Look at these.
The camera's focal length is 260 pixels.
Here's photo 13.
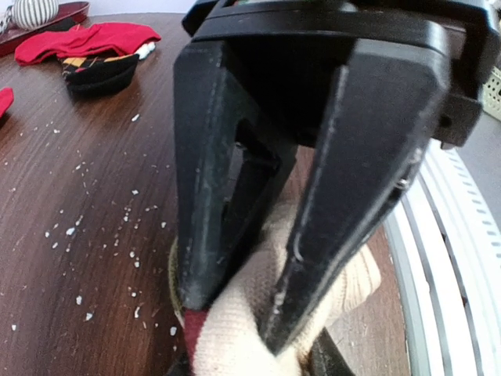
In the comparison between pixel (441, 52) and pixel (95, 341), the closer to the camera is pixel (441, 52).
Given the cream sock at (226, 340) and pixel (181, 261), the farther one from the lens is pixel (181, 261).
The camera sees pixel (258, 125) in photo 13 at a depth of 3.4 inches.
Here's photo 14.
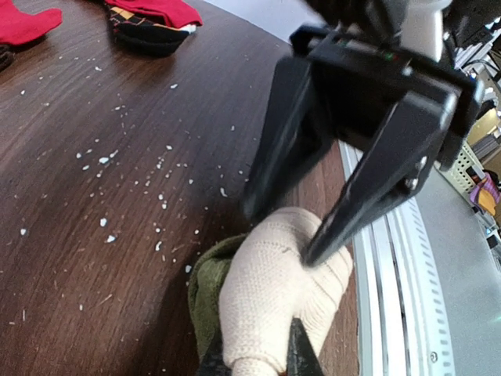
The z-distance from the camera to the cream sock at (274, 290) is 3.3 inches.
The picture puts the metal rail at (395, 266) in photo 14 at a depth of 8.2 inches.
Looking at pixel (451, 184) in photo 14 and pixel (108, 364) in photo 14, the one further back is pixel (451, 184) in photo 14.
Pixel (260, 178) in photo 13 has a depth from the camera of 4.1 inches.
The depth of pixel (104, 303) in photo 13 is 3.9 inches.
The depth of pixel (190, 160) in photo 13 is 2.7 inches.
